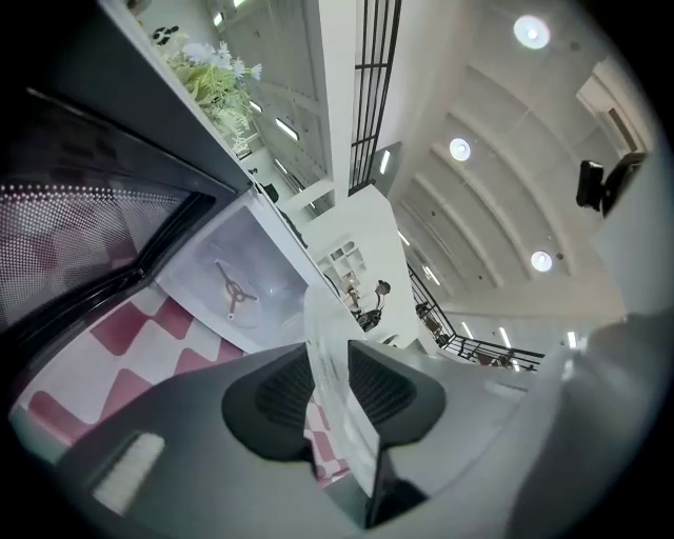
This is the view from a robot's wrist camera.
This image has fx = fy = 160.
Need the farther of the surface at (x=203, y=188) and the surface at (x=350, y=140) from the camera. surface at (x=350, y=140)
closer one? the surface at (x=322, y=220) / the surface at (x=393, y=320) surface at (x=393, y=320)
which one closer to camera, the surface at (x=419, y=186) or the surface at (x=372, y=247)? surface at (x=372, y=247)
